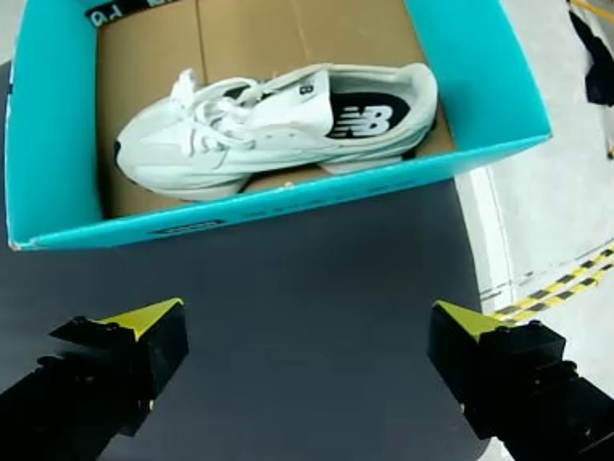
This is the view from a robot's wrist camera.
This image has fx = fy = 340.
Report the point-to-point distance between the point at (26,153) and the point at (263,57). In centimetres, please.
26.1 cm
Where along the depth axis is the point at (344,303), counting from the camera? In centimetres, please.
34.3 cm
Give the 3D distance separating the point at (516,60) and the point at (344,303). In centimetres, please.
27.6 cm
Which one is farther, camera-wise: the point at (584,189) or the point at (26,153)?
The point at (584,189)
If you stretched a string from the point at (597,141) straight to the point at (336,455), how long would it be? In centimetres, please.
175.8 cm
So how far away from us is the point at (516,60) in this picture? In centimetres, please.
20.4 cm
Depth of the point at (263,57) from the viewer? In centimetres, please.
33.7 cm
